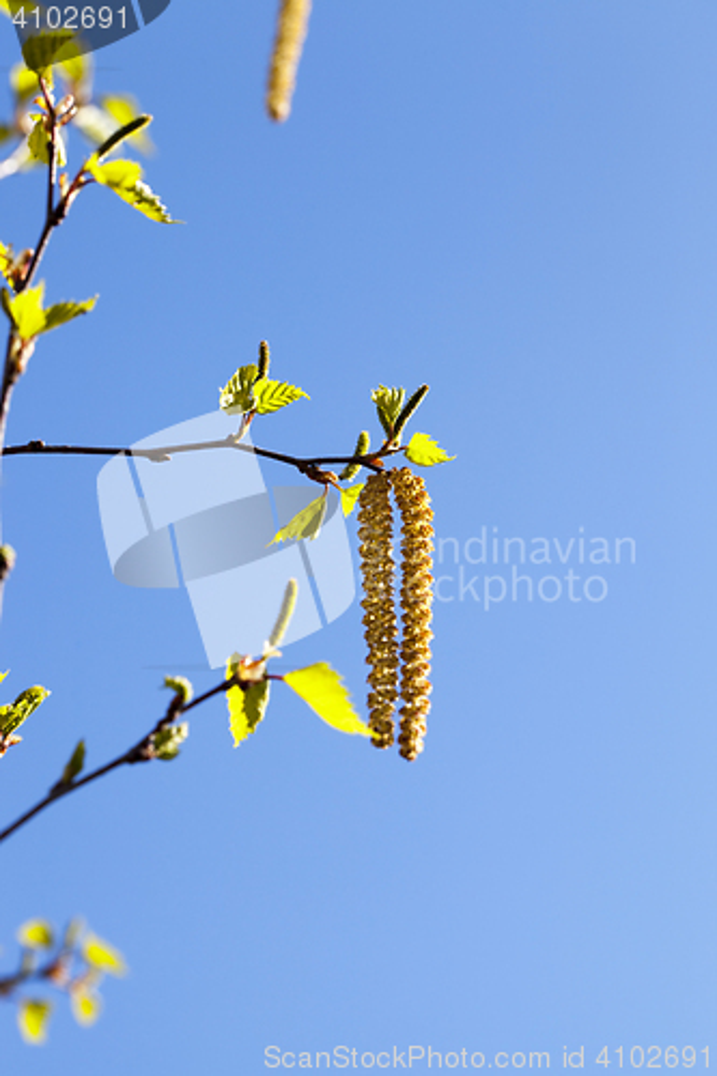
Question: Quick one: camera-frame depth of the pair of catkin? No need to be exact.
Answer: ~11 inches

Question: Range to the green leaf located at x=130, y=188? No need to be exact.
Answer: ~10 inches

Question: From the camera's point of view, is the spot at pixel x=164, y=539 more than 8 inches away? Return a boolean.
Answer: true

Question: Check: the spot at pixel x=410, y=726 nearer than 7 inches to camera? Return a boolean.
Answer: false

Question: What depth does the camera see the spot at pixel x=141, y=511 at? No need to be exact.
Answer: ~13 inches

